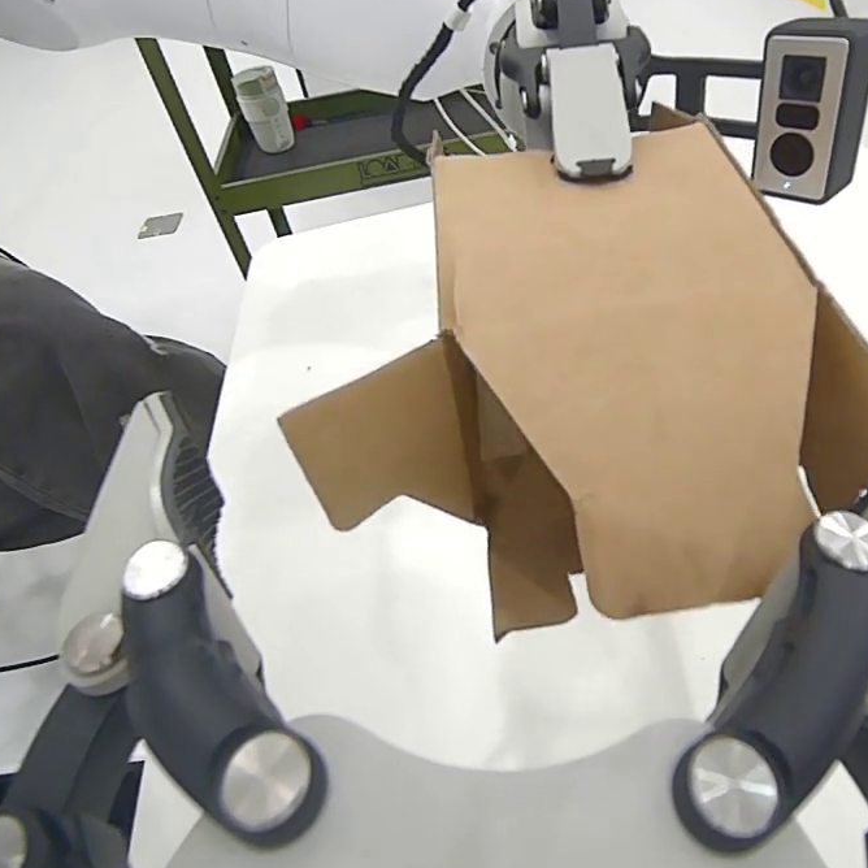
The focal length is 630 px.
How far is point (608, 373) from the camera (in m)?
0.124
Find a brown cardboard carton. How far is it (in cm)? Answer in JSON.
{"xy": [636, 364], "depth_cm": 12.5}
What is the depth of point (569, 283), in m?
0.137
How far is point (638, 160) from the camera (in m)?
0.172
